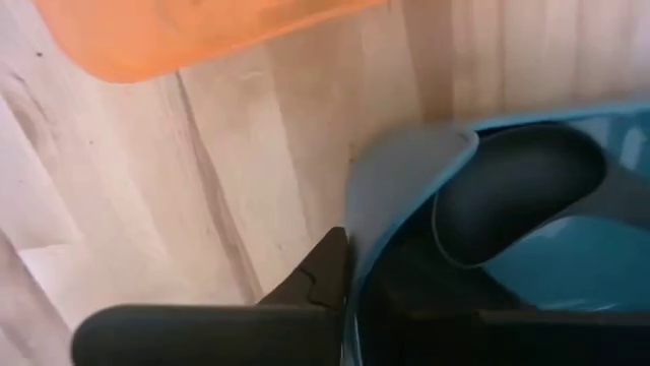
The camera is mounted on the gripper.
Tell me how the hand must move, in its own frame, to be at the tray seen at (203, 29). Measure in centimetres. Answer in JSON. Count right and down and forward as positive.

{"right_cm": -6.9, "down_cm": -7.1, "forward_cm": 8.1}

